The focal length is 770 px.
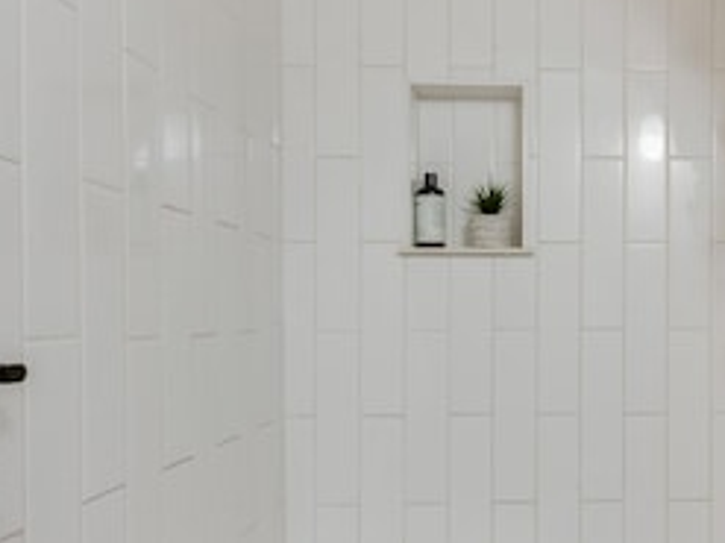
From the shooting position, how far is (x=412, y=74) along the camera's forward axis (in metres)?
1.82

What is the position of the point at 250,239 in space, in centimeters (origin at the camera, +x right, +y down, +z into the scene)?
(-20, -6, 168)

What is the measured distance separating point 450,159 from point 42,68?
1.07 m

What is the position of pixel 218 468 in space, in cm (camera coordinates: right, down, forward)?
(-24, 36, 150)

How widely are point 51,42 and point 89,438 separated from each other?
49 centimetres

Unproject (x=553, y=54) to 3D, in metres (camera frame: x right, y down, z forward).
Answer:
(0.45, -0.49, 1.74)

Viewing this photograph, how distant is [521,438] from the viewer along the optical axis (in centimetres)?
173

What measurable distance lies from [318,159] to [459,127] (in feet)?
1.17

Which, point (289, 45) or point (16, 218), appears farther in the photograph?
point (289, 45)

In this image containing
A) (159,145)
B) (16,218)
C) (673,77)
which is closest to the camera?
(16,218)

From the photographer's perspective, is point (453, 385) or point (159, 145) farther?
point (453, 385)

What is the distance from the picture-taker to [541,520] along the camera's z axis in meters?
1.71

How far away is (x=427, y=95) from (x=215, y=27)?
56 cm

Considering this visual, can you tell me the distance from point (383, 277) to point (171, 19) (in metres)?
0.70

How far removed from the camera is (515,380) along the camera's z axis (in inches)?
68.6

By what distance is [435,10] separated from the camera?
1.80 metres

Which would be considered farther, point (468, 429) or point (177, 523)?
point (468, 429)

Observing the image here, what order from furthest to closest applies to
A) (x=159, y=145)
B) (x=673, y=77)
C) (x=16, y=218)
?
1. (x=673, y=77)
2. (x=159, y=145)
3. (x=16, y=218)

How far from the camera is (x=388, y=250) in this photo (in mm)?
1821

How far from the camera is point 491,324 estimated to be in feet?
5.77

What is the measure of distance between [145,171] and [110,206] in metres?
0.12

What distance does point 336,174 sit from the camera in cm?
185

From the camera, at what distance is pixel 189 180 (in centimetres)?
142
